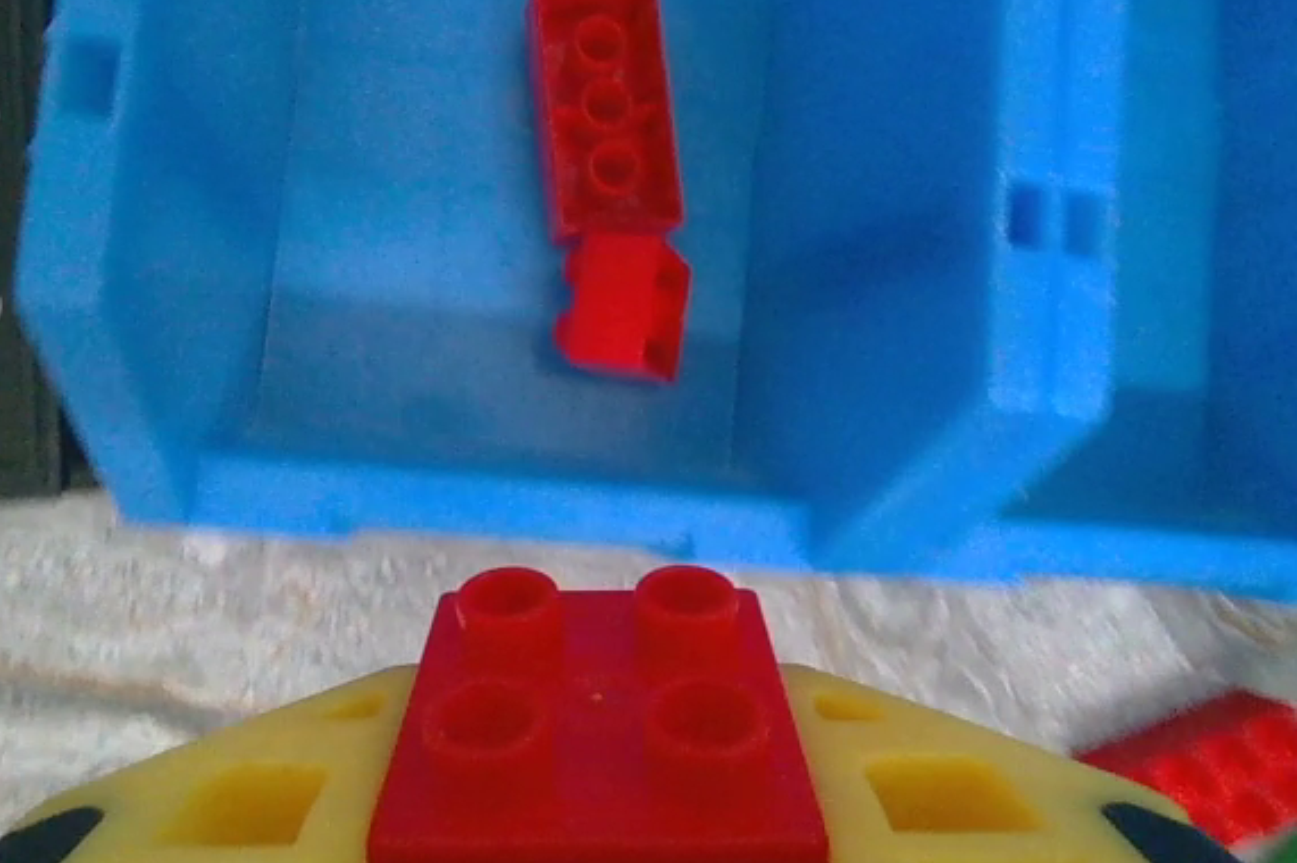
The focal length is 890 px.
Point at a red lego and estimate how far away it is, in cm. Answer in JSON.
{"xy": [598, 766], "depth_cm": 6.7}
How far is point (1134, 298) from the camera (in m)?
0.27
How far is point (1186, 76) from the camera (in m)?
0.28
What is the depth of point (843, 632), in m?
0.25
